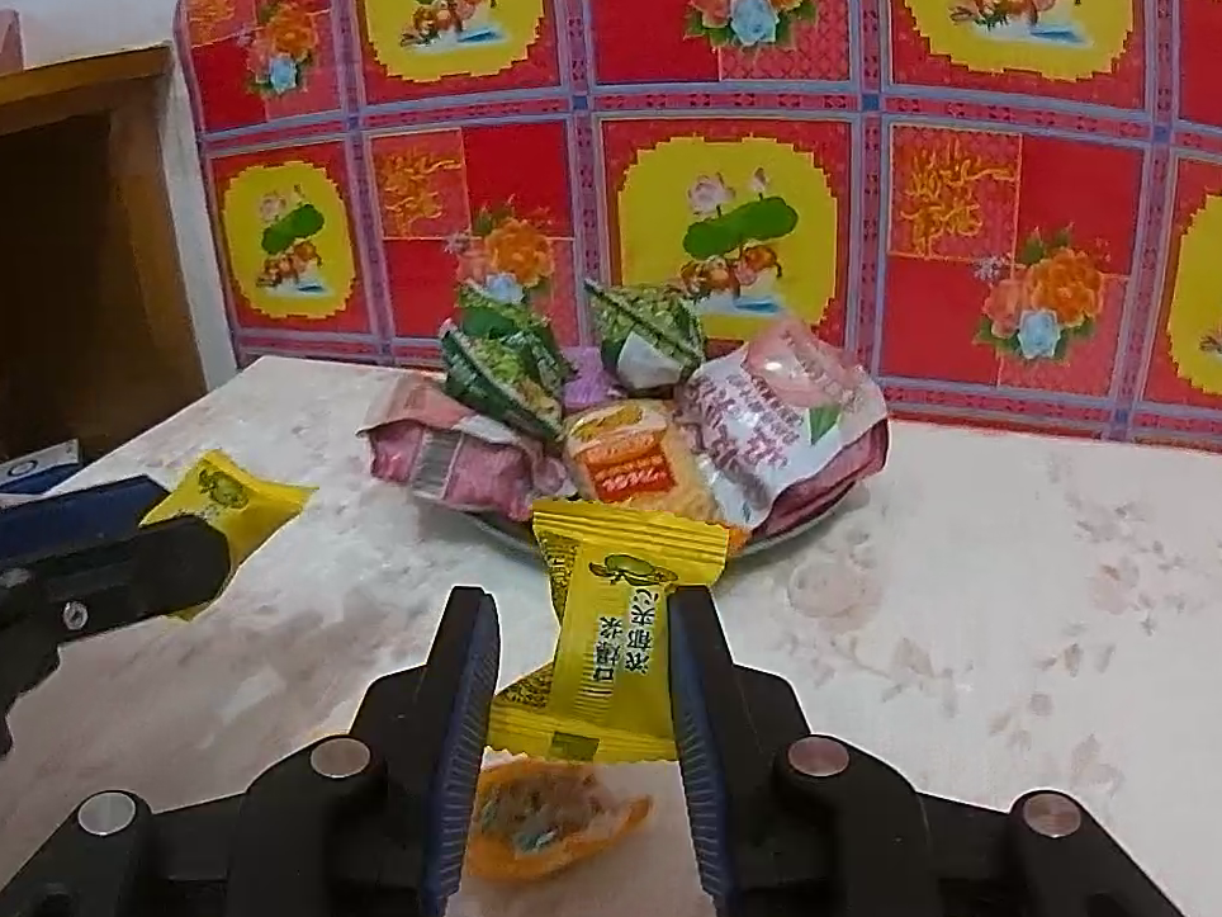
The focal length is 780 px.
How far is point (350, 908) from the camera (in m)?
0.064
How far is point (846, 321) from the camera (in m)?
0.384
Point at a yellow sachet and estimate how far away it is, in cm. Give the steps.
Location: (615, 561)
Opposite edges: (581, 760), (635, 510)
Size in pixels = √((635 − 581)² + (760 − 510)²) = 256 px
Actual size ≈ 4.4 cm
Distance from the camera = focal length × actual size / size in pixels = 780 × 4.4 / 256 = 13.4 cm
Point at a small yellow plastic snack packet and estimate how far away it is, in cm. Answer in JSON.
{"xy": [241, 504], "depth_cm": 16.0}
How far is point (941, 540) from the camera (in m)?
0.272
